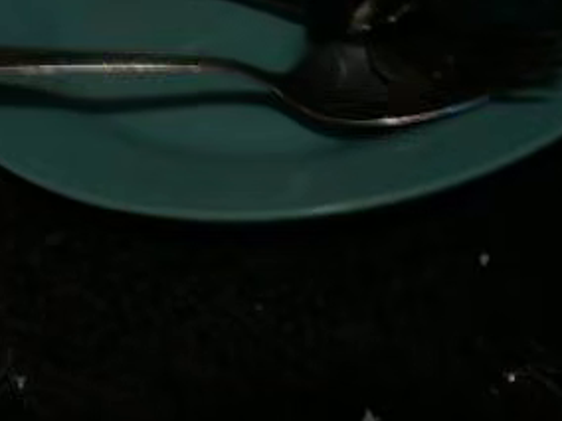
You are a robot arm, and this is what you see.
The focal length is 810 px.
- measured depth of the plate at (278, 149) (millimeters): 194
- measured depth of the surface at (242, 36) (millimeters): 230
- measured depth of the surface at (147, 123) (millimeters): 203
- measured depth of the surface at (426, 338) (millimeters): 160
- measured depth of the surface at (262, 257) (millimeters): 176
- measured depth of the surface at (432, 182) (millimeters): 169
